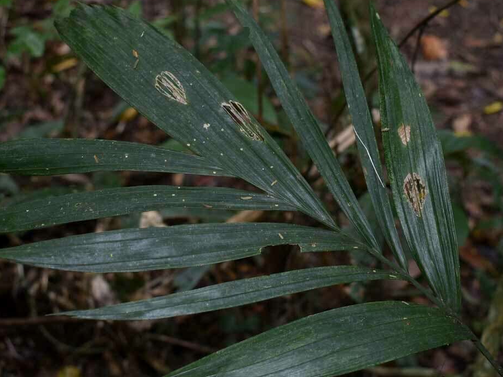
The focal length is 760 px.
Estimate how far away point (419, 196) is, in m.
0.44
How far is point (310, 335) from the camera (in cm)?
36.9
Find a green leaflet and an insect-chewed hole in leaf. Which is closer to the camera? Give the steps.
Green leaflet: pixel (169, 246), depth: about 38.6 cm
Insect-chewed hole in leaf: pixel (415, 192), depth: about 43.6 cm
Depths: 38.6 < 43.6
Closer: green leaflet
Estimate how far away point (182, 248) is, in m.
0.39
